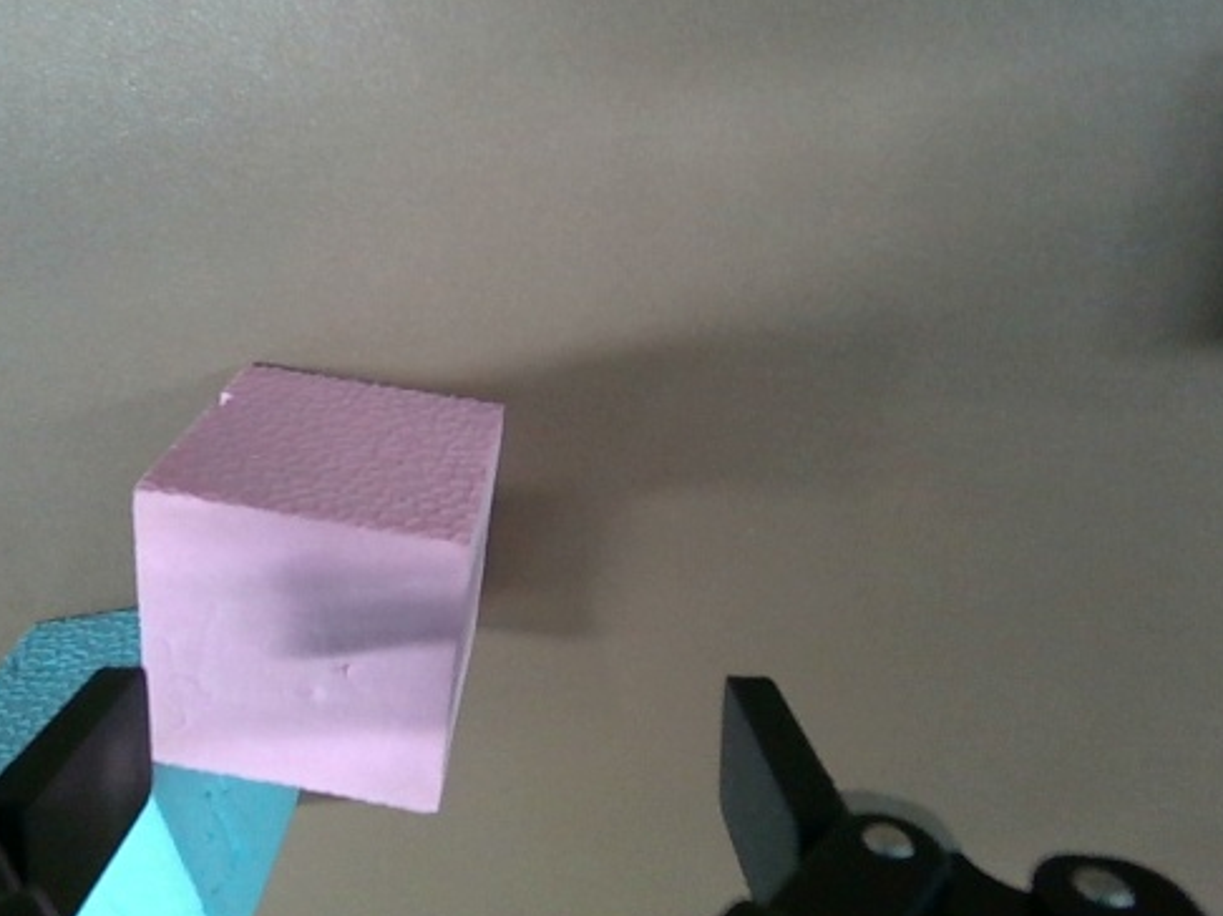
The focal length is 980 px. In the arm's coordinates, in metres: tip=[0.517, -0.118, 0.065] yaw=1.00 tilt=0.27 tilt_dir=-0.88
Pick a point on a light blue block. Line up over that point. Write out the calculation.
Light blue block: pixel (184, 882)
Spot straight below the gripper: (447, 676)
Gap right in the picture ≈ -0.059 m
Gap up in the picture ≈ -0.059 m
Picture right, in the arm's axes = (cos(yaw), sin(yaw)) = (cos(1.00), sin(1.00)) = (0.540, 0.841)
Picture up, in the arm's axes = (-sin(yaw), cos(yaw)) = (-0.841, 0.540)
Move = gap right × picture right + gap up × picture up = -0.059 × (0.540, 0.841) + (-0.059) × (-0.841, 0.540) = (0.018, -0.081) m
Target = tip + move = (0.517, -0.118) + (0.018, -0.081) = (0.535, -0.199) m
Length of the move = √(0.018² + (-0.081)²) = 0.083 m
Lined up before moving (within 0.02 m)? 0.083 ≥ 0.02, so no
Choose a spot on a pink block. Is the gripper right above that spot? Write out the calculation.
Pink block: pixel (308, 524)
Spot straight below the gripper: (447, 676)
Gap right in the picture ≈ -0.023 m
Gap up in the picture ≈ 0.030 m
Picture right, in the arm's axes = (cos(yaw), sin(yaw)) = (cos(1.00), sin(1.00)) = (0.540, 0.841)
Picture up, in the arm's axes = (-sin(yaw), cos(yaw)) = (-0.841, 0.540)
Move = gap right × picture right + gap up × picture up = -0.023 × (0.540, 0.841) + 0.030 × (-0.841, 0.540) = (-0.038, -0.003) m
Target = tip + move = (0.517, -0.118) + (-0.038, -0.003) = (0.479, -0.121) m
Length of the move = √((-0.038)² + (-0.003)²) = 0.038 m
Lined up (within 0.02 m)? 0.038 ≥ 0.02, so no
